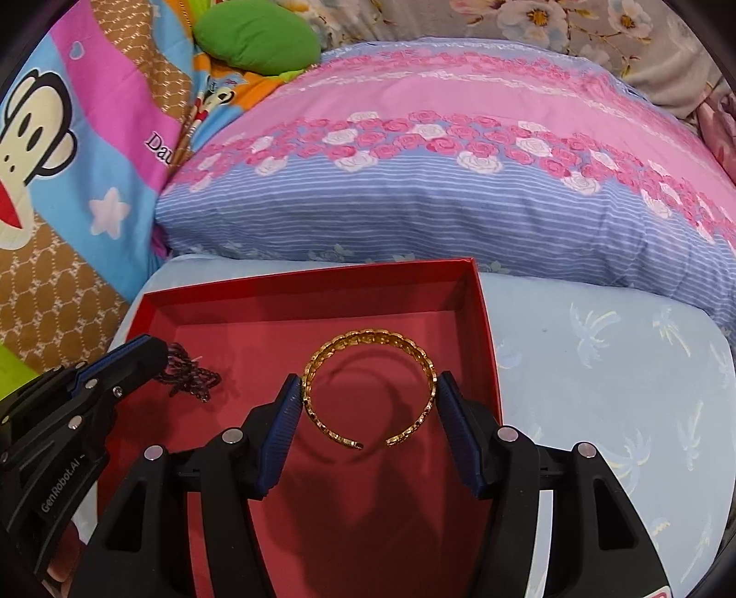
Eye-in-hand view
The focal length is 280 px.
The spot at pixel (308, 232) has a depth from the camera of 0.246 metres.
The actual distance between the spot at pixel (308, 232) and the spot at pixel (407, 163) is close to 0.105 metres.
Looking through the camera, the spot at pixel (407, 163) is about 0.211 metres away.
